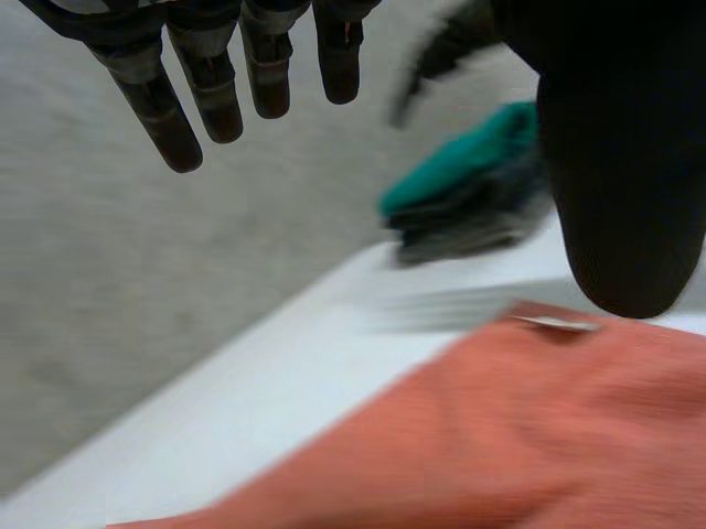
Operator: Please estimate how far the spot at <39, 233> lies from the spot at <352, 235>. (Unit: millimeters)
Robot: Approximately 568 millimeters.
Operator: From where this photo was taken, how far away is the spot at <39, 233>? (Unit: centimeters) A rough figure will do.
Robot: It's roughly 55 centimeters from the lens.
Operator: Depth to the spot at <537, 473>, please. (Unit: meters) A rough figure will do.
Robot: 0.22 meters.
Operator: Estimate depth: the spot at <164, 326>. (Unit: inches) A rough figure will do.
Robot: Roughly 26 inches.
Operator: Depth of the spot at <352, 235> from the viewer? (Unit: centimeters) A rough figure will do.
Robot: Approximately 95 centimeters.
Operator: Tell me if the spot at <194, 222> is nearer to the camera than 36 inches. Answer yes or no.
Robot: Yes
